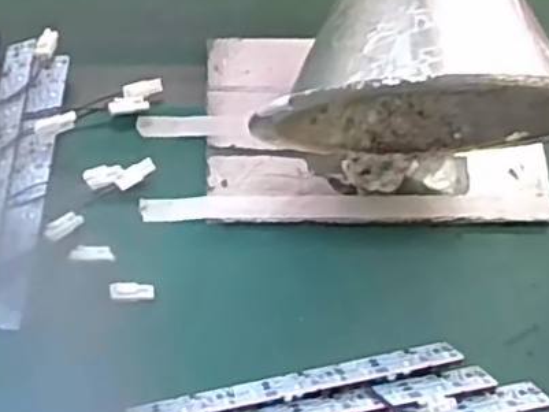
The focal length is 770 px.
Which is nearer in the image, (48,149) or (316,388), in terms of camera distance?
(316,388)

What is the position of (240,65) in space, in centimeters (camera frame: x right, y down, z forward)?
(-2.6, -9.8, 54.5)

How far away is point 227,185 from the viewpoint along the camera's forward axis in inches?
19.68

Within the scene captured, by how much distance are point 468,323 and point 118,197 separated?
235 millimetres

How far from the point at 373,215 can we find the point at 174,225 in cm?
12.7

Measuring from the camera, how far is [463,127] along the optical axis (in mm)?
480

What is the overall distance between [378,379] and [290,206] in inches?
4.86

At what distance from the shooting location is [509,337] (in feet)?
1.606

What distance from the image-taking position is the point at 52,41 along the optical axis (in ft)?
1.703

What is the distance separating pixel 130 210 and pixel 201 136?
0.071 meters

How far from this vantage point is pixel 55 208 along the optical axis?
0.469 metres

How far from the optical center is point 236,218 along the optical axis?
19.30 inches

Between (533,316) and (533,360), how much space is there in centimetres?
2.7

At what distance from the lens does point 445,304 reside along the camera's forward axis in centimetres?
50.1

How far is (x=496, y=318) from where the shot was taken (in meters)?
0.494

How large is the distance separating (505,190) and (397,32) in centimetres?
19.3

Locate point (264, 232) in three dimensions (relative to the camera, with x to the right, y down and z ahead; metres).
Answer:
(-0.008, 0.017, 0.498)

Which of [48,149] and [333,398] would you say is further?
[48,149]

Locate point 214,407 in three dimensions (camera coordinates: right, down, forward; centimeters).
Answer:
(-3.4, 11.2, 42.0)

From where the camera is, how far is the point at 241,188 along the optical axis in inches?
19.70
